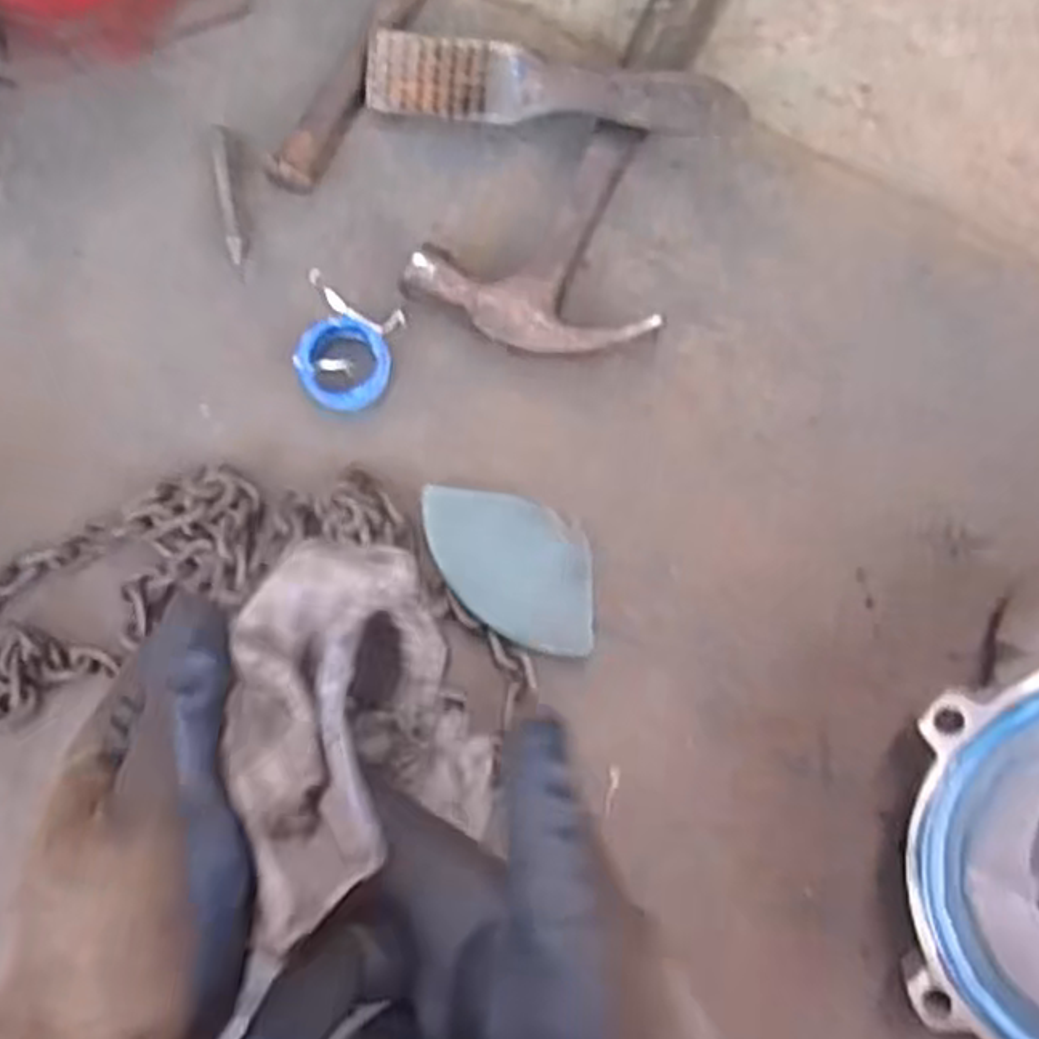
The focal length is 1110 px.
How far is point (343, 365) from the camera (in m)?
0.585
